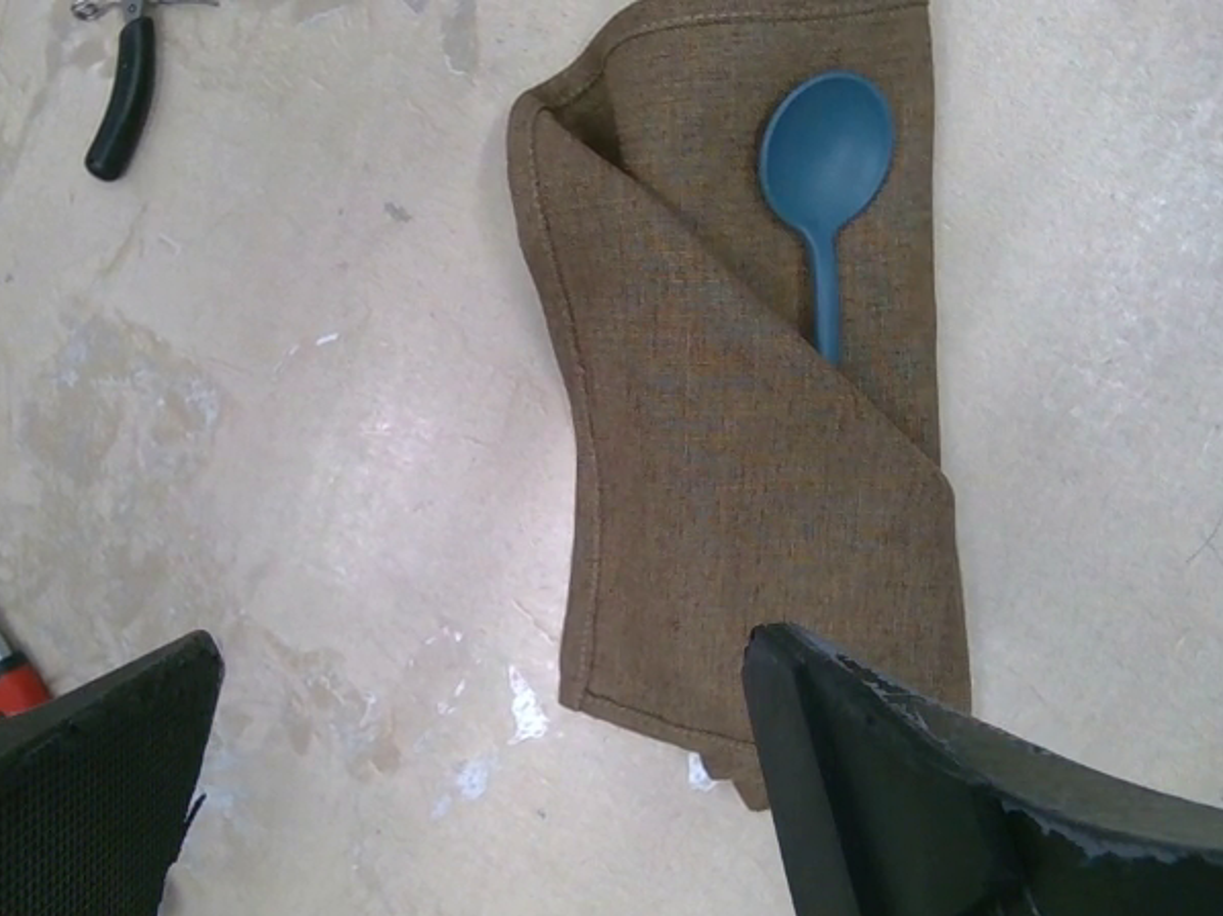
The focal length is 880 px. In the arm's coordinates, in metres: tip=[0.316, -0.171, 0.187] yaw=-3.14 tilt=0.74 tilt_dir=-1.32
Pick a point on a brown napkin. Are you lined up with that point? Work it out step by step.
Brown napkin: at (765, 512)
Going straight down, the gripper lands at: (616, 515)
Gap right in the picture ~ 0.049 m
Gap up in the picture ~ 0.005 m
Picture right, in the arm's axes = (cos(yaw), sin(yaw)) = (cos(-3.14), sin(-3.14)) = (-1.000, -0.002)
Picture up, in the arm's axes = (-sin(yaw), cos(yaw)) = (0.002, -1.000)
Move = gap right * picture right + gap up * picture up = 0.049 * (-1.000, -0.002) + 0.005 * (0.002, -1.000) = (-0.049, -0.005) m
Goal = tip + move = (0.316, -0.171) + (-0.049, -0.005) = (0.267, -0.176) m
Distance to move = sqrt((-0.049)**2 + (-0.005)**2) = 0.049 m
Lined up (within 0.02 m)? 0.049 >= 0.02, so no
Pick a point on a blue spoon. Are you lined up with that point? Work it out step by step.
Blue spoon: at (831, 127)
Going straight down, the gripper lands at: (616, 515)
Gap right in the picture ~ 0.064 m
Gap up in the picture ~ 0.121 m
Picture right, in the arm's axes = (cos(yaw), sin(yaw)) = (cos(-3.14), sin(-3.14)) = (-1.000, -0.002)
Picture up, in the arm's axes = (-sin(yaw), cos(yaw)) = (0.002, -1.000)
Move = gap right * picture right + gap up * picture up = 0.064 * (-1.000, -0.002) + 0.121 * (0.002, -1.000) = (-0.064, -0.121) m
Goal = tip + move = (0.316, -0.171) + (-0.064, -0.121) = (0.252, -0.292) m
Distance to move = sqrt((-0.064)**2 + (-0.121)**2) = 0.137 m
Lined up (within 0.02 m)? 0.137 >= 0.02, so no
